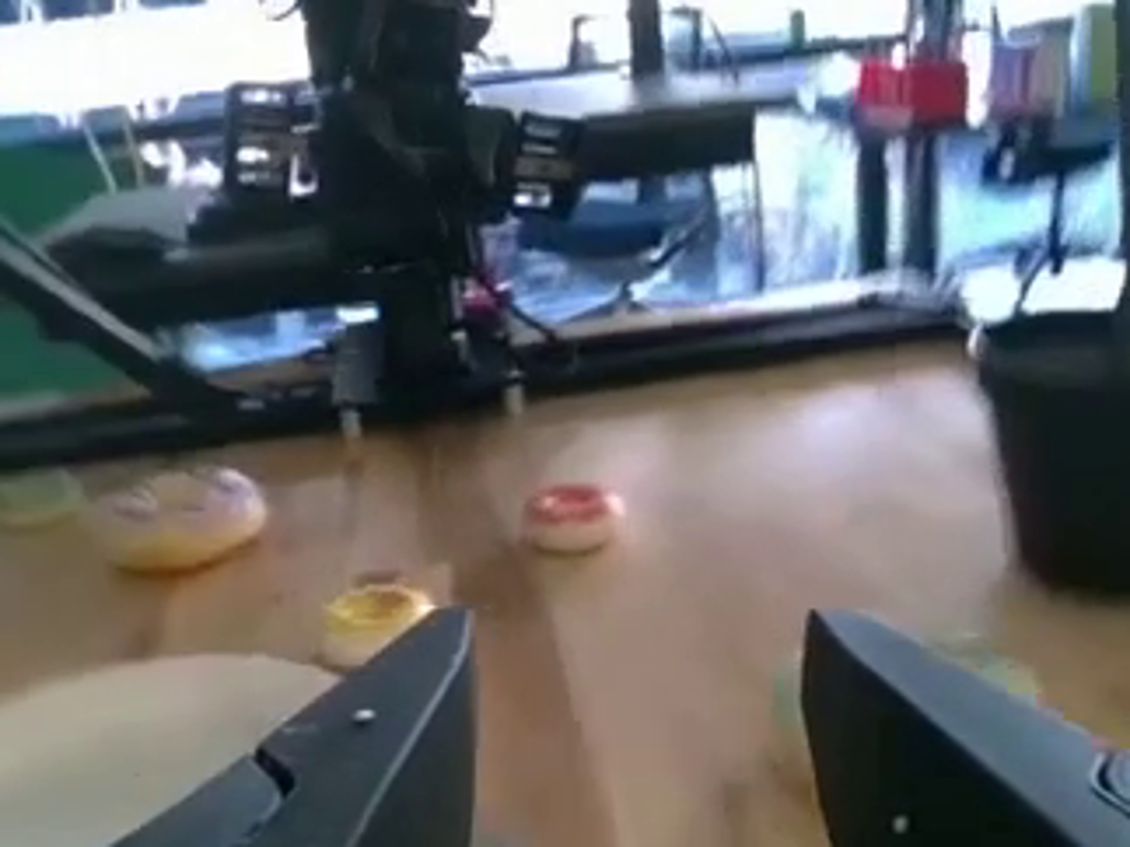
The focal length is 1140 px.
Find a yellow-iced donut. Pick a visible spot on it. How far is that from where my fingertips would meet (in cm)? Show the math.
Where the fingertips would meet: pixel (664, 650), depth ≈ 10.9 cm
Yellow-iced donut: pixel (176, 519), depth ≈ 56.6 cm
Ahead = object depth - fingertip depth = 56.6 - 10.9 = 45.7 cm
Right of the fingertips ≈ -19.9 cm
Down from the fingertips ≈ 1.3 cm
Total distance = sqrt(ahead^2 + right^2 + down^2) = sqrt(45.7^2 + (-19.9)^2 + 1.3^2) = 49.9 cm
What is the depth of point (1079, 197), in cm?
354.6
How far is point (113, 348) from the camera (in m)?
0.728
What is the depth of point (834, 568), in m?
0.497
